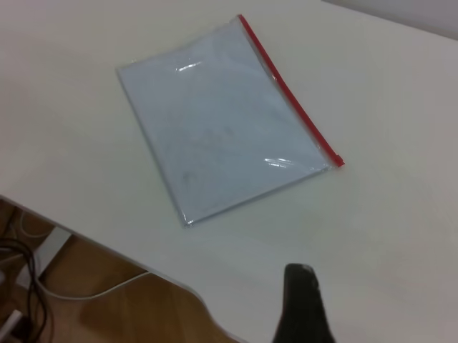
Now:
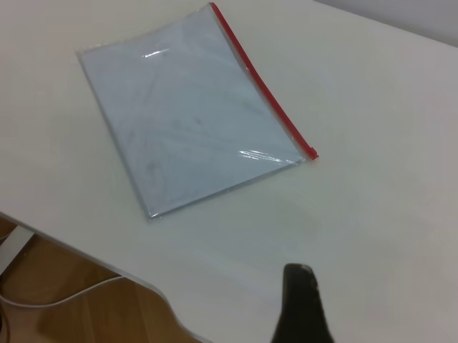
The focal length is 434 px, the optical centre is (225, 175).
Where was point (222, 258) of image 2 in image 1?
[253, 262]
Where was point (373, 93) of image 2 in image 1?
[397, 100]
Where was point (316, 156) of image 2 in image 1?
[342, 163]
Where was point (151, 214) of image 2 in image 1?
[187, 221]
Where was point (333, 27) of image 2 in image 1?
[358, 34]
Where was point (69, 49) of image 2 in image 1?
[108, 65]
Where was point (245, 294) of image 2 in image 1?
[275, 296]
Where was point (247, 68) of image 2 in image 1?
[275, 79]
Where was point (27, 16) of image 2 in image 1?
[68, 33]
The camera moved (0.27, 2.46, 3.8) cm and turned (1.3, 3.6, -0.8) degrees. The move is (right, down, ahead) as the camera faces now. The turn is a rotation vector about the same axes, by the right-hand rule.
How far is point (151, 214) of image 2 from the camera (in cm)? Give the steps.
Match in image 1: (187, 221)
Lens distortion: small
Without the rotation = (187, 221) rotated by (-1.3, -3.6, 0.8) degrees = (158, 231)
Parallax in y = 231 - 214 = 17 px
Pixels from centre = 231 - 175 = 56 px
Depth = (focal length × move down - pixels from centre × move ahead) / parallax = (434 × 2.46 - 56 × 3.8) / 17 = (1067.64 - 212.8) / 17 = 854.84 / 17 = 50.3 cm
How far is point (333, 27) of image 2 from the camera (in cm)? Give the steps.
Match in image 1: (358, 34)
Lens distortion: small
Without the rotation = (358, 34) rotated by (-1.3, -3.6, 0.8) degrees = (330, 49)
Parallax in y = 49 - 27 = 22 px
Pixels from centre = 49 - 175 = -126 px
Depth = (focal length × move down - pixels from centre × move ahead) / parallax = (434 × 2.46 - (-126) × 3.8) / 22 = (1067.64 - (-478.8)) / 22 = 1546.44 / 22 = 70.3 cm
